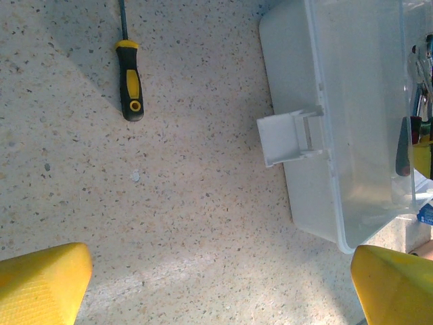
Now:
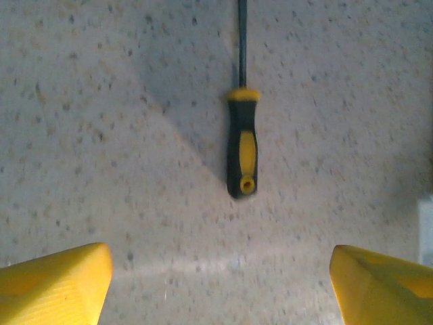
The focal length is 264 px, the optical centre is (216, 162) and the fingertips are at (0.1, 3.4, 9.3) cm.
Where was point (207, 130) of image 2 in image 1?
[103, 71]
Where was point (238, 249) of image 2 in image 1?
[137, 164]
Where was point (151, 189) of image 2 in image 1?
[61, 112]
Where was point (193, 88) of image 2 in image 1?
[90, 40]
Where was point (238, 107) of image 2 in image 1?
[122, 51]
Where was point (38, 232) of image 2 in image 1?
out of view
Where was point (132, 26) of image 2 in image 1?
out of view
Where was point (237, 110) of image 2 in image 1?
[122, 53]
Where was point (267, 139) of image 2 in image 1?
[149, 80]
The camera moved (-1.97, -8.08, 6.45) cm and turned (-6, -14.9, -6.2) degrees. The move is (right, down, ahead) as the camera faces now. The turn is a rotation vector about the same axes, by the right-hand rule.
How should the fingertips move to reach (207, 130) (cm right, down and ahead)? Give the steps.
Same point in image 1: (103, 71)
Lens distortion: small
With the camera's turn undone = (103, 71) rotated by (6, 14.9, 6.2) degrees = (186, 38)
Disparity in y = 38 - 130 = -92 px
Pixels from centre = 38 - 162 = -124 px
Depth = (focal length * move down - pixels from centre * move ahead) / disparity = (264 * (-8.08) - (-124) * 6.45) / (-92) = (-2133.12 - (-799.8)) / (-92) = -1333.32 / (-92) = 14.5 cm
Right of the camera = (x - centre x) * depth / focal length = (207 - 216) * 14.5 / 264 = -0.5 cm
Down from the camera = (y - centre y) * depth / focal length = (130 - 162) * 14.5 / 264 = -1.8 cm
From the fingertips = (right, down, depth) - fingertips = (-0.5, -1.8, 14.5) - (0.1, 3.4, 9.3) = (-0.6, -5.2, 5.2) cm
Between the fingers? no
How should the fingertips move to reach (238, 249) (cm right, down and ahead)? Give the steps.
Same point in image 1: (137, 164)
Lens distortion: small
With the camera's turn undone = (137, 164) rotated by (6, 14.9, 6.2) degrees = (209, 132)
Disparity in y = 132 - 249 = -117 px
Pixels from centre = 132 - 162 = -30 px
Depth = (focal length * move down - pixels from centre * move ahead) / disparity = (264 * (-8.08) - (-30) * 6.45) / (-117) = (-2133.12 - (-193.5)) / (-117) = -1939.62 / (-117) = 16.6 cm
Right of the camera = (x - centre x) * depth / focal length = (238 - 216) * 16.6 / 264 = 1.4 cm
Down from the camera = (y - centre y) * depth / focal length = (249 - 162) * 16.6 / 264 = 5.5 cm
From the fingertips = (right, down, depth) - fingertips = (1.4, 5.5, 16.6) - (0.1, 3.4, 9.3) = (1.3, 2.1, 7.3) cm
Between the fingers? no
